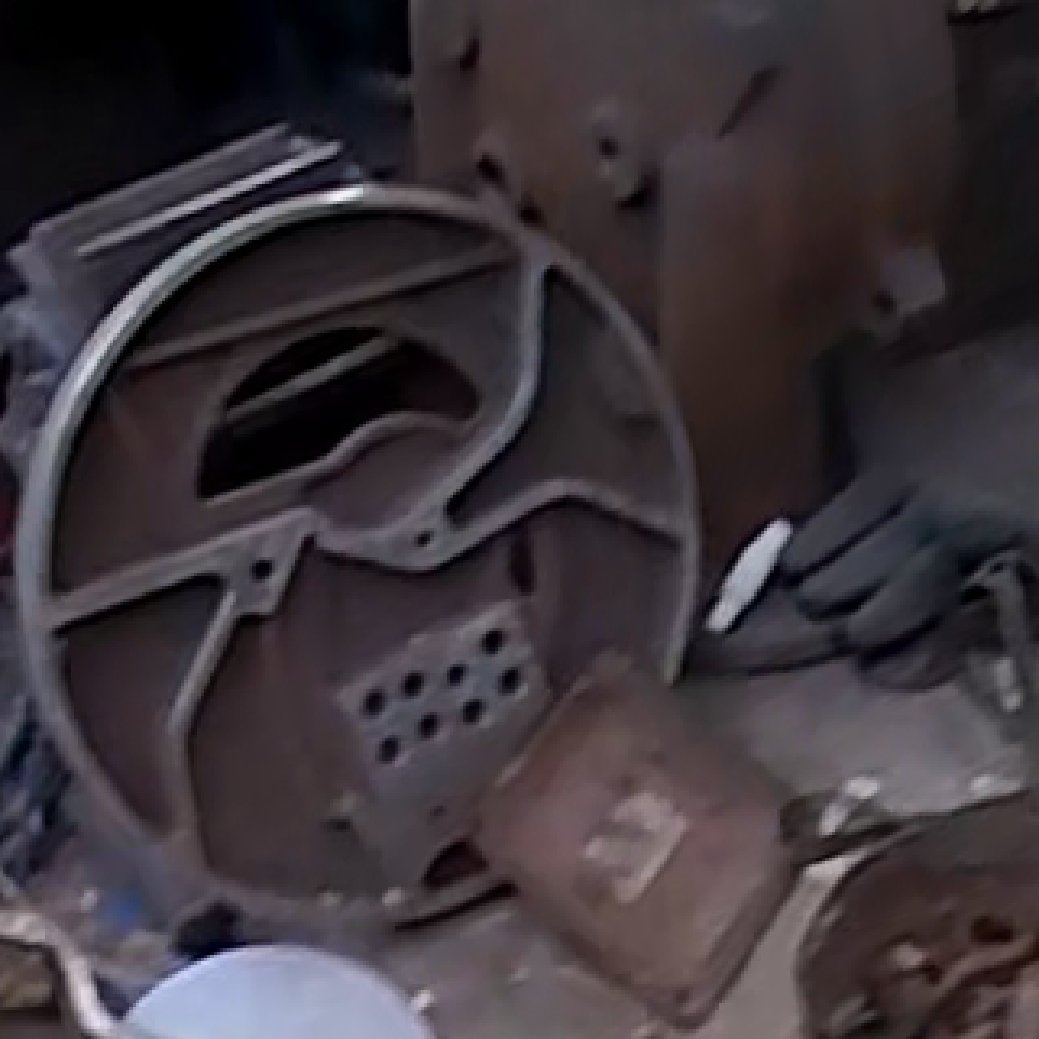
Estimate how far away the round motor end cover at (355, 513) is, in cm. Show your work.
Edges: (383, 183), (383, 926)
Real span ~ 29.8 cm
Apparent span = 926 - 183 = 743 px
Focal length ~ 2040 px
Depth = focal length * real span / apparent span = 2040 * 29.8 / 743 = 81.8 cm
